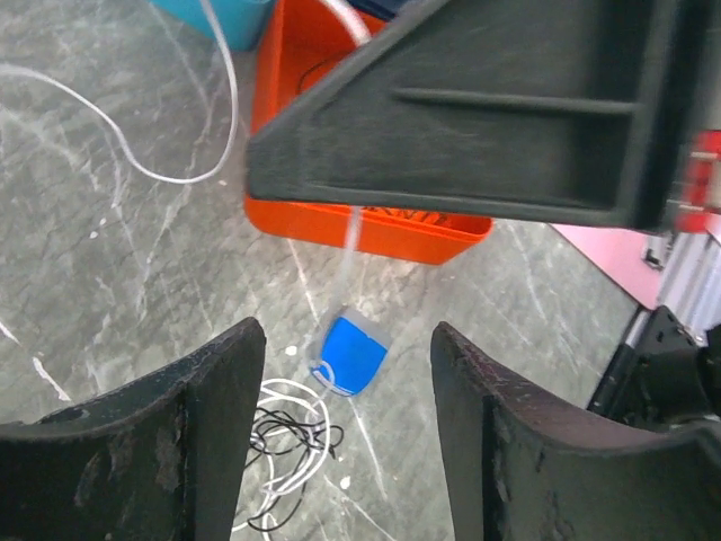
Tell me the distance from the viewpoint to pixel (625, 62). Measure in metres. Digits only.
0.097
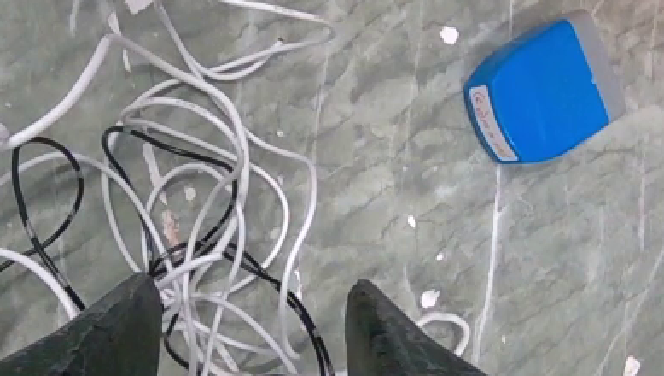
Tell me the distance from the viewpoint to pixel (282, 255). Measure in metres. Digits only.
0.242
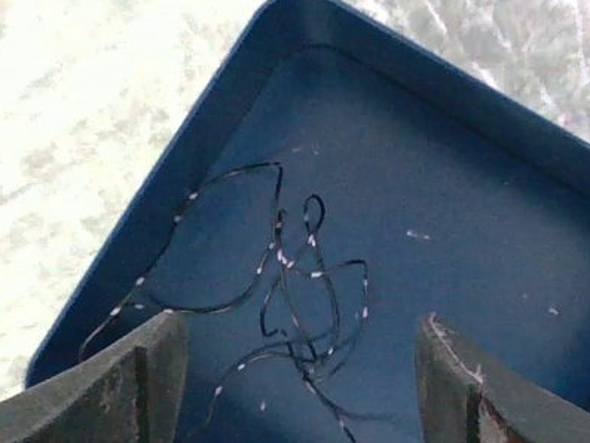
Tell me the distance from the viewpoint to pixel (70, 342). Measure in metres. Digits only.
0.241
